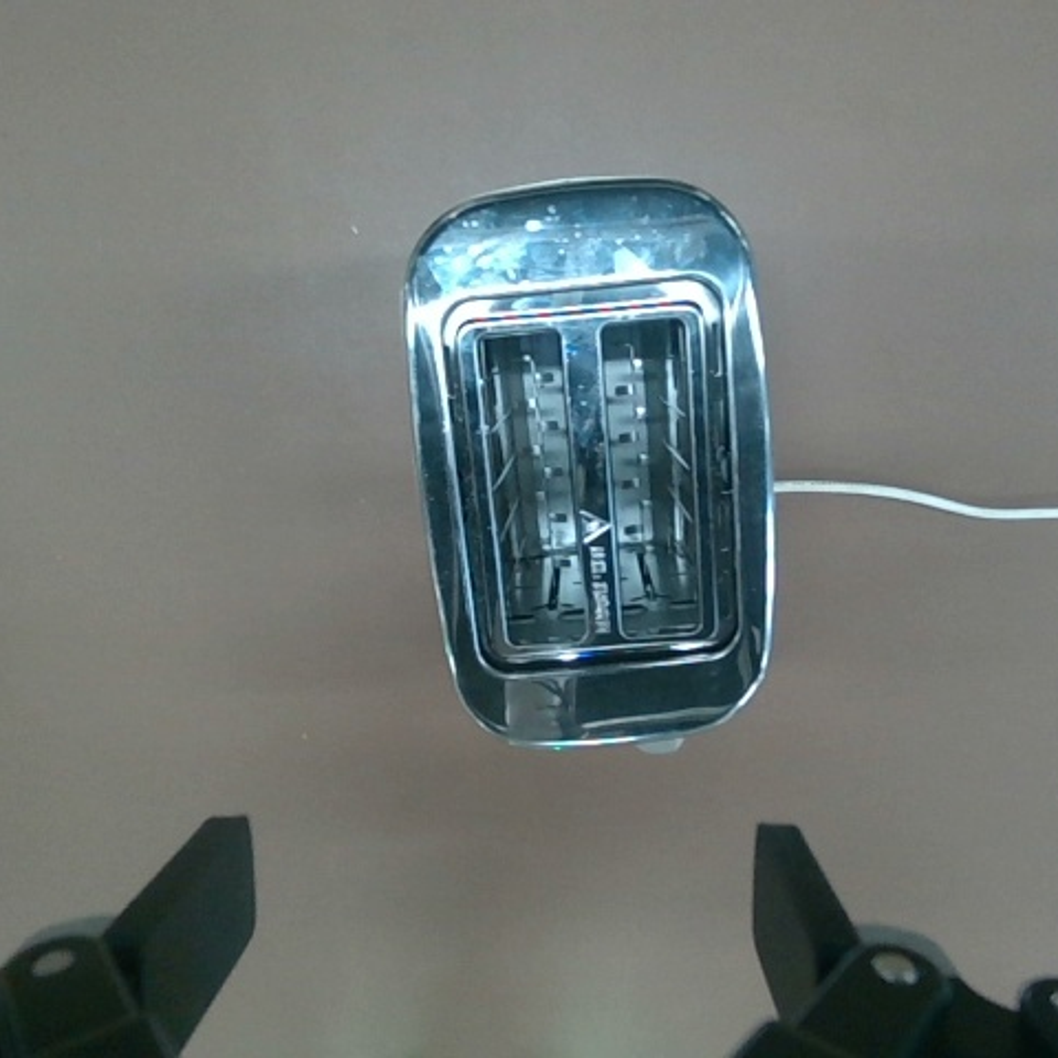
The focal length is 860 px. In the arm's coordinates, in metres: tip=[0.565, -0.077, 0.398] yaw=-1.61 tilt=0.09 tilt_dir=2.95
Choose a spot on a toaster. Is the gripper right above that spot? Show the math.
Toaster: pixel (585, 519)
Going straight down, the gripper lands at: (545, 560)
Offset right in the picture ≈ 0.018 m
Offset up in the picture ≈ 0.020 m
Picture right, in the arm's axes = (cos(yaw), sin(yaw)) = (cos(-1.61), sin(-1.61)) = (-0.039, -0.999)
Picture up, in the arm's axes = (-sin(yaw), cos(yaw)) = (0.999, -0.039)
Move = offset right * picture right + offset up * picture up = 0.018 * (-0.039, -0.999) + 0.020 * (0.999, -0.039) = (0.019, -0.019) m
Goal = tip + move = (0.565, -0.077) + (0.019, -0.019) = (0.584, -0.096) m
Distance to move = sqrt(0.019^2 + (-0.019)^2) = 0.027 m
Lined up (within 0.02 m)? 0.027 >= 0.02, so no
